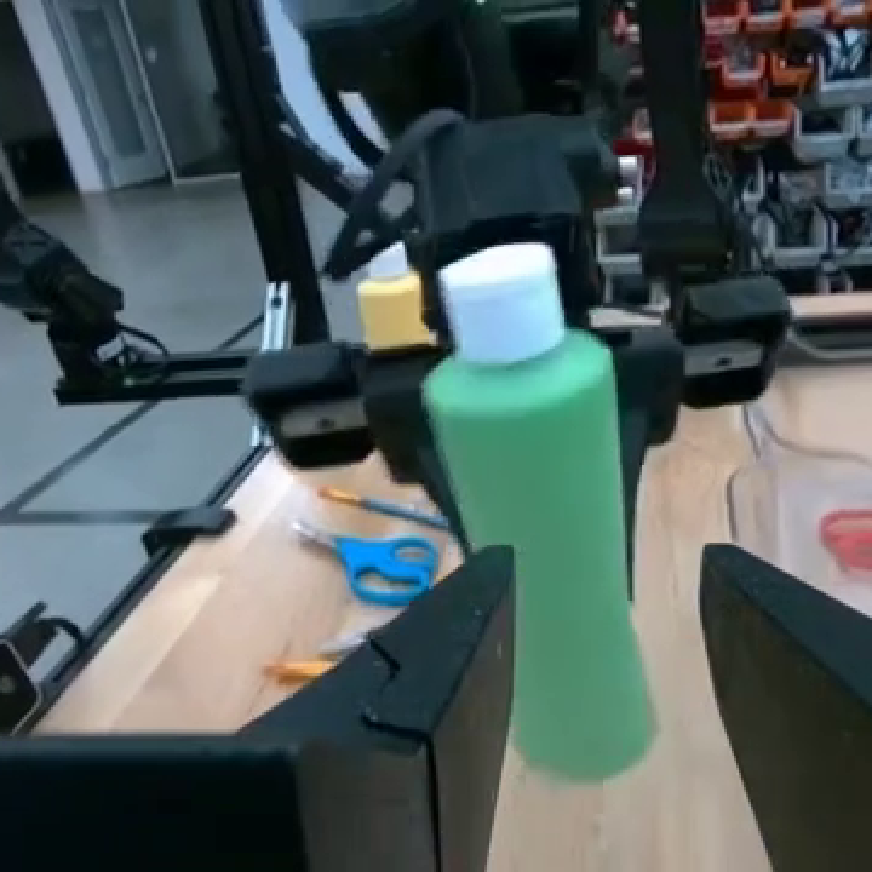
From the wrist camera, does the blue scissors @ (398, 560) show up left or right of the gripper? Left
Forward distance along the gripper's axis, fingertips to the blue scissors @ (398, 560)? ~32.8 cm
